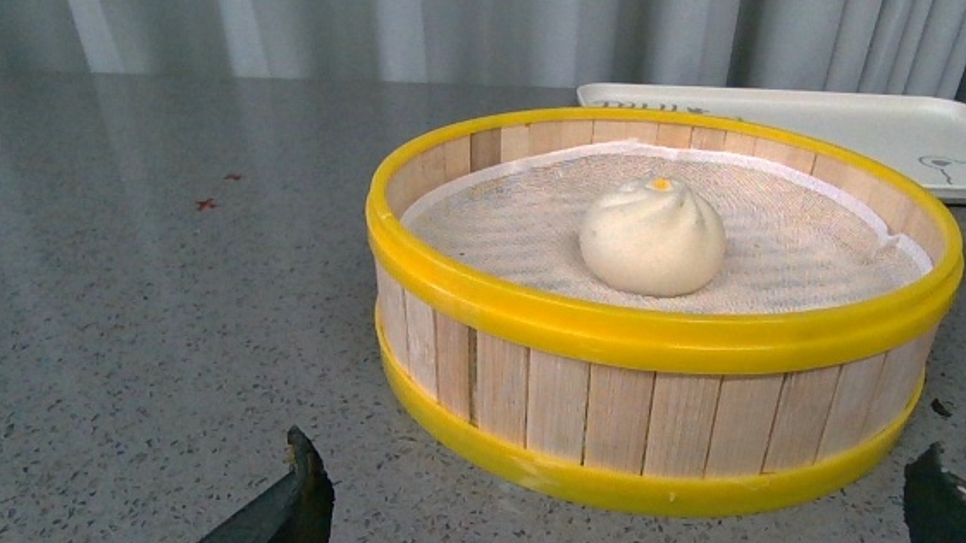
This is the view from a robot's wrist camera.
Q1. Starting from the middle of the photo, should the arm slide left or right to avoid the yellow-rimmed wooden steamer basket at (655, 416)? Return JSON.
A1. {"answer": "left"}

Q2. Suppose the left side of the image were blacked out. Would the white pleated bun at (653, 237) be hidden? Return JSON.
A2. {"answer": "no"}

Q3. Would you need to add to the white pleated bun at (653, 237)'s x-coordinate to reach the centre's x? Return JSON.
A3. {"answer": "no"}

